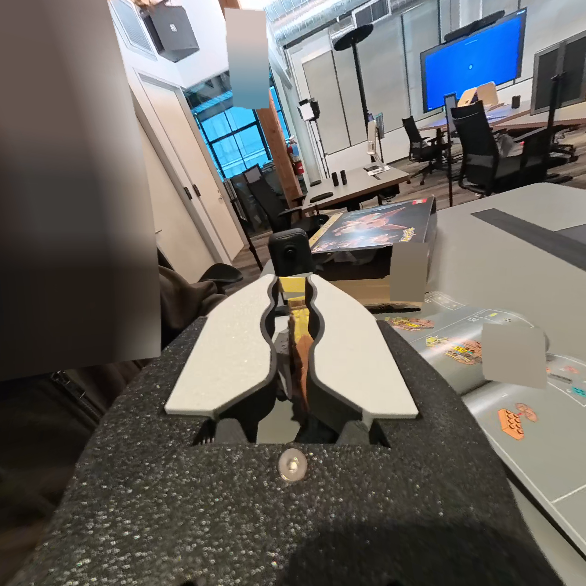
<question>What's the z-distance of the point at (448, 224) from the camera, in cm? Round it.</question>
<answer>Close to 59 cm.</answer>
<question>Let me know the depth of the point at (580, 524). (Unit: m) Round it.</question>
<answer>Depth: 0.16 m.</answer>
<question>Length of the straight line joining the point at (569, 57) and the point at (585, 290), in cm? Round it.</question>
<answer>Roughly 188 cm in a straight line.</answer>
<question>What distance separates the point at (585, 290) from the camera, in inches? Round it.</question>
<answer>Roughly 12 in from the viewpoint.</answer>
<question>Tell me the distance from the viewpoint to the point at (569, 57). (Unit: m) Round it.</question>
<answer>Somewhere near 1.27 m.</answer>
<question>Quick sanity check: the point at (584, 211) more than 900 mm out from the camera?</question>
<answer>No.</answer>
